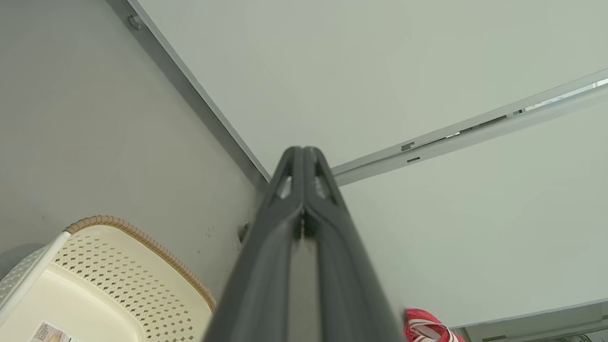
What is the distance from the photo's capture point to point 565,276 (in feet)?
3.918

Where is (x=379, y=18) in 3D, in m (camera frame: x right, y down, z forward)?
(0.162, -0.326, 0.672)

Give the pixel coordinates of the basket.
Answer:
[66,323]

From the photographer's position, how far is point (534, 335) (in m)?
4.384

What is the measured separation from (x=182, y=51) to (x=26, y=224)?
1.582 ft

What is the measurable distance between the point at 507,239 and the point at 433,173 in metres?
0.396

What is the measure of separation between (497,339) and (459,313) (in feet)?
13.146

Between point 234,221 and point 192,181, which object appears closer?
point 192,181

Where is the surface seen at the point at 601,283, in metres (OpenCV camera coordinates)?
(1.076, 0.408, 1.206)

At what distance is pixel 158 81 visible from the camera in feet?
2.570

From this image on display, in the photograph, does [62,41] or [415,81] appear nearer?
[62,41]

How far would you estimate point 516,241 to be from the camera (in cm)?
109.0

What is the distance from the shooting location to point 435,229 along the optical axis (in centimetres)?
108.0

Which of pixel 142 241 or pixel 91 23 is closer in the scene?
pixel 142 241

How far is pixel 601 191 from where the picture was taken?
0.936m

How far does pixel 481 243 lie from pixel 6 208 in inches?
48.10

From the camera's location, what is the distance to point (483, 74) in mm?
740

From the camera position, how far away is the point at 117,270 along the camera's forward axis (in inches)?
18.94
